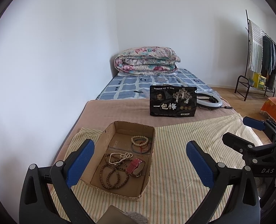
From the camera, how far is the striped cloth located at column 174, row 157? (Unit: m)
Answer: 0.340 m
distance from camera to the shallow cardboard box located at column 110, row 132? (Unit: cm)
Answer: 41.0 cm
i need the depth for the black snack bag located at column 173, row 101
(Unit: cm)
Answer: 51.5 cm
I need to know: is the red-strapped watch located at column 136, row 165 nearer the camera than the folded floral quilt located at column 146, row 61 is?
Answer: yes
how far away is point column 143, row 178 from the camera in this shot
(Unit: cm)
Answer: 28.6 cm
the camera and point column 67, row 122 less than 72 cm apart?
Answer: yes
